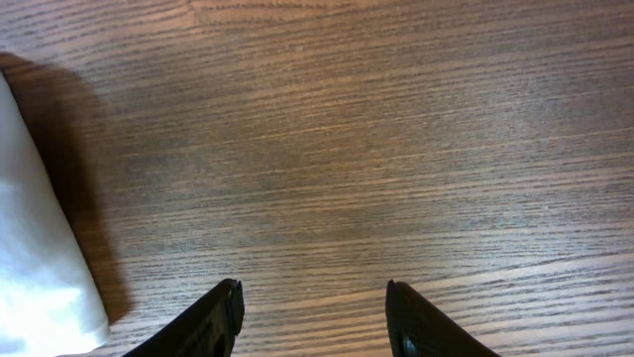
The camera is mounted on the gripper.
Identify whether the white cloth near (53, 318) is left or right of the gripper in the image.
left

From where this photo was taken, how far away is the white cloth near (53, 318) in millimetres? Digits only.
142

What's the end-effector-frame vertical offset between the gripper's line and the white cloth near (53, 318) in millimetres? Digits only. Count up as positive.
-45

